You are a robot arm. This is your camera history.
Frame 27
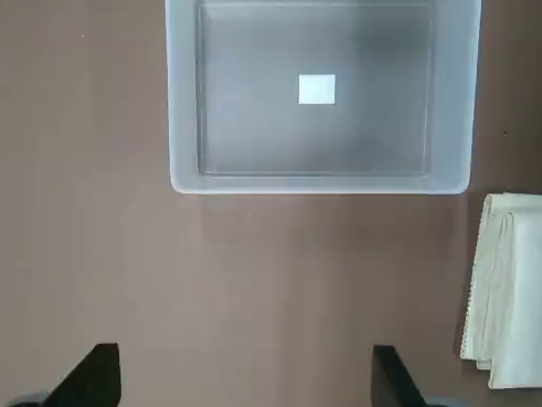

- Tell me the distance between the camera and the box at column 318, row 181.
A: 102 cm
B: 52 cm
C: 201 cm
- B: 52 cm
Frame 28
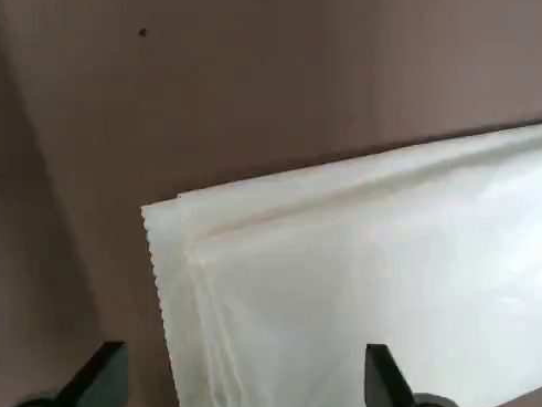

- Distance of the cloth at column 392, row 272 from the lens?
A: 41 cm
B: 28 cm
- B: 28 cm
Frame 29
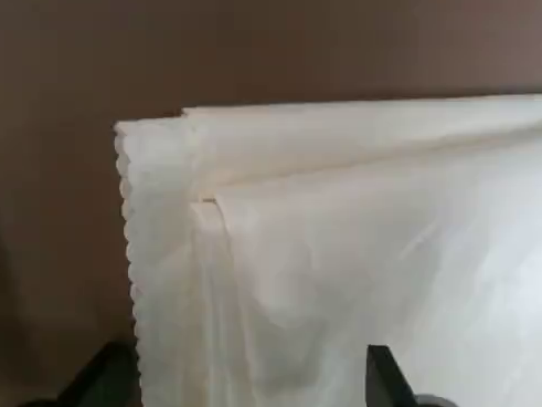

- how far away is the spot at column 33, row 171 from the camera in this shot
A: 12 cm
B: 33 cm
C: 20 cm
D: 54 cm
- A: 12 cm
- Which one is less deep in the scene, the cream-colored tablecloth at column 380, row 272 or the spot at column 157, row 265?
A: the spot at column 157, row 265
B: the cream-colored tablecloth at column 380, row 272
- A: the spot at column 157, row 265
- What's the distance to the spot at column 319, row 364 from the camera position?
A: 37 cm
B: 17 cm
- B: 17 cm
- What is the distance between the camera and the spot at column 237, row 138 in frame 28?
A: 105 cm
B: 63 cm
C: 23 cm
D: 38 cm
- C: 23 cm
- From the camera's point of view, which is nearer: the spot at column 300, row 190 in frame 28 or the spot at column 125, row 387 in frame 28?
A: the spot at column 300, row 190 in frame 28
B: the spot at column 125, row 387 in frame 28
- B: the spot at column 125, row 387 in frame 28
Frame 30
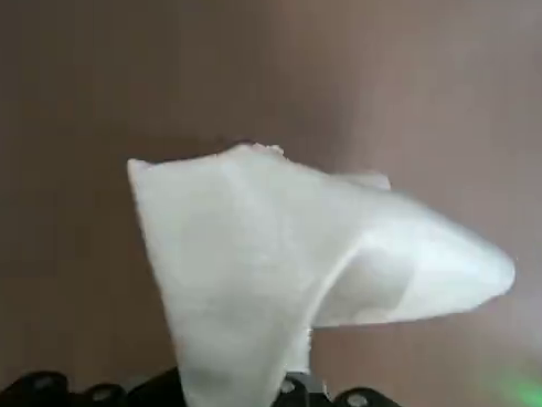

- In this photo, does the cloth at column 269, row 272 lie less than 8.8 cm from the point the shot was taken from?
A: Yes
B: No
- B: No
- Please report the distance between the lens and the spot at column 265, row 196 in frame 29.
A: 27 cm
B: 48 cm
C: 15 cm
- C: 15 cm
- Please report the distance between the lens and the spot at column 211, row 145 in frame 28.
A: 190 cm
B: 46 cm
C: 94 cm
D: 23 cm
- D: 23 cm
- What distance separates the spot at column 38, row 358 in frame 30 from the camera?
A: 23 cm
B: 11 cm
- A: 23 cm
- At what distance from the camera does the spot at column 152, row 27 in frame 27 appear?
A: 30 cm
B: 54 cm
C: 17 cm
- B: 54 cm
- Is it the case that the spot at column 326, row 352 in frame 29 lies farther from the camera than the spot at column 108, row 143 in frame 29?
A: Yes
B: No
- A: Yes
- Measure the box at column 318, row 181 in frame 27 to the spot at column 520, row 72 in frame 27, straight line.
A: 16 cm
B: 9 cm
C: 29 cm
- C: 29 cm
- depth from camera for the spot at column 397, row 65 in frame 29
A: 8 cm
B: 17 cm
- B: 17 cm
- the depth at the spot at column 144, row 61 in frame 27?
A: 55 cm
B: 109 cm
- A: 55 cm
